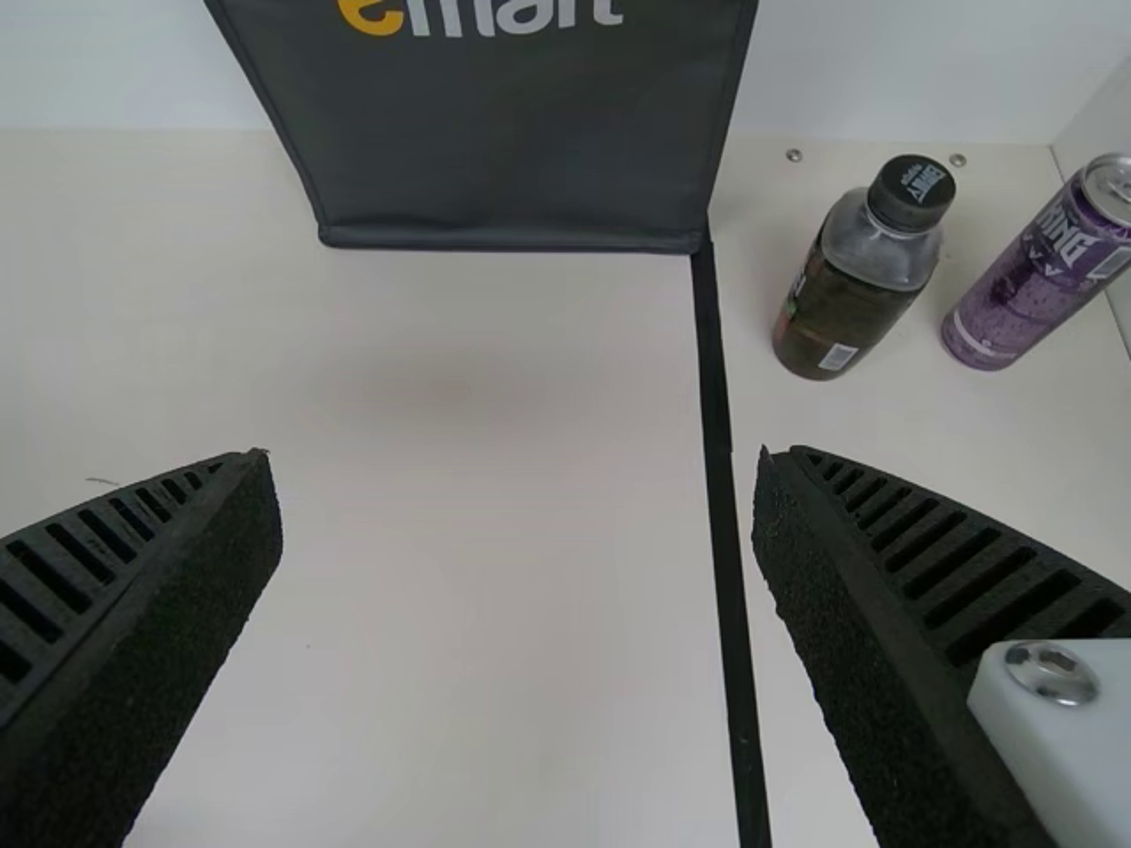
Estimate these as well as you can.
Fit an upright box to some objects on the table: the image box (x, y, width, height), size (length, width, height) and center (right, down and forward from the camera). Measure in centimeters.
- dark plastic bottle: [774, 155, 182, 225], [6.4, 4.6, 16.9], [17.6, -8.2, 42.9] cm

